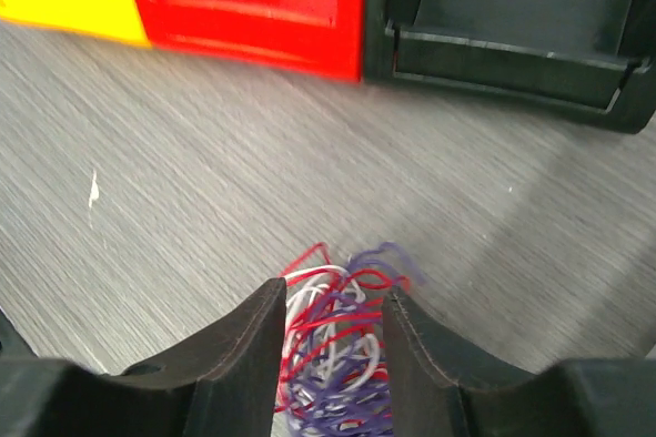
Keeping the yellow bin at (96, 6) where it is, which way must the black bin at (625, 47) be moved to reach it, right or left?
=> left
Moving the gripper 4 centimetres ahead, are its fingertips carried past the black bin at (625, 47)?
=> no
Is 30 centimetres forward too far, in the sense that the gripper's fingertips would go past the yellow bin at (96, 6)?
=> yes
